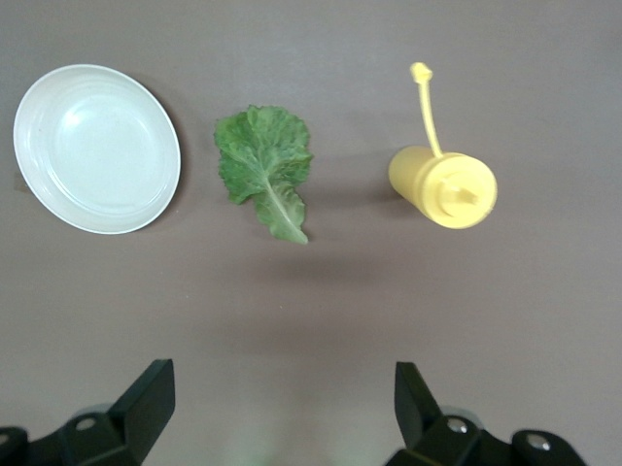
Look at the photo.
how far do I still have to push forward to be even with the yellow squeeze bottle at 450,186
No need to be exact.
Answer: Approx. 149 millimetres
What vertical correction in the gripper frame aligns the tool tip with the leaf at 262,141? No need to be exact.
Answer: Up by 137 millimetres
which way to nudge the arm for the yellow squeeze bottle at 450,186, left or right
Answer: Right
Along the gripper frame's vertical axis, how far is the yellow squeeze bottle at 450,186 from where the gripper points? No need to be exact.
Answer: Up by 82 millimetres
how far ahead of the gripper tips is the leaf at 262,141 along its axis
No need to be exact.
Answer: Approx. 305 millimetres
